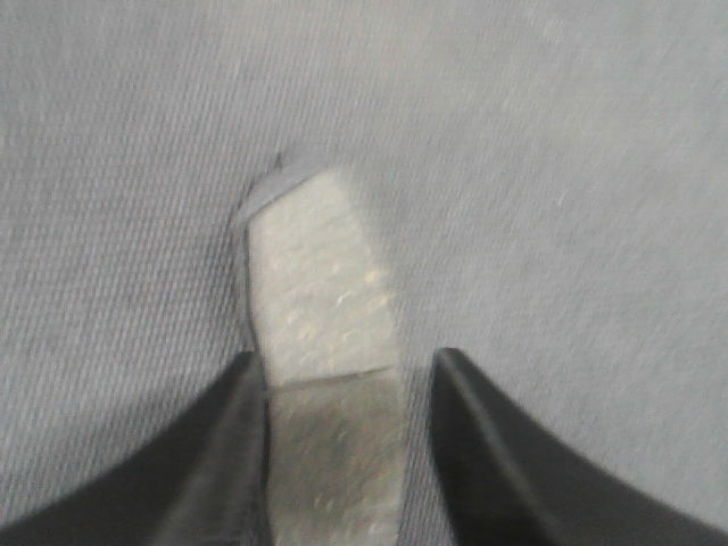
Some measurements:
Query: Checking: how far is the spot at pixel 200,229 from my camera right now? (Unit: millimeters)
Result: 138mm
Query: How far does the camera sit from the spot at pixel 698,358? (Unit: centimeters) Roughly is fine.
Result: 18cm
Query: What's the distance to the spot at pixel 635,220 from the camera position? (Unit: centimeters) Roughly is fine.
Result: 18cm
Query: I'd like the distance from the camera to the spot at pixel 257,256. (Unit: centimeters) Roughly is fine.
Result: 11cm
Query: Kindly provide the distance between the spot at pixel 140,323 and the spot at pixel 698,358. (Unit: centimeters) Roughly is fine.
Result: 17cm
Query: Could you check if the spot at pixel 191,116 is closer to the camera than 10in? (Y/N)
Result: Y
